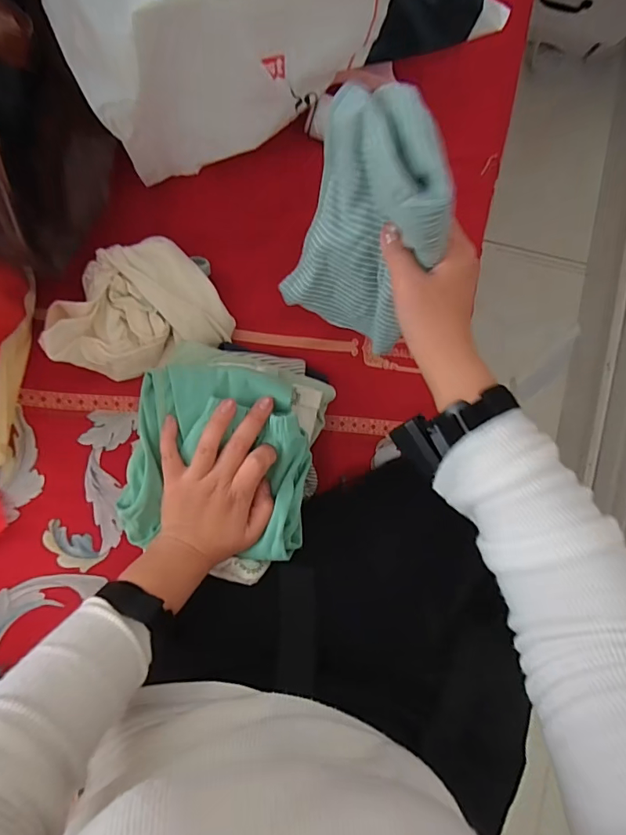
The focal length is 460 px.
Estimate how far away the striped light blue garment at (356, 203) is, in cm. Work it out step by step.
Edges: (409, 84), (343, 328)
True size: about 20.3 cm
Apparent size = sqrt((409 - 343)^2 + (328 - 84)^2) = 253 px
Depth = focal length * true size / apparent size = 460 * 20.3 / 253 = 36.9 cm
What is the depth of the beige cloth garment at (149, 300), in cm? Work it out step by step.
Edges: (39, 344), (208, 276)
True size: about 18.4 cm
Apparent size = sqrt((208 - 39)^2 + (344 - 276)^2) = 182 px
Depth = focal length * true size / apparent size = 460 * 18.4 / 182 = 46.5 cm
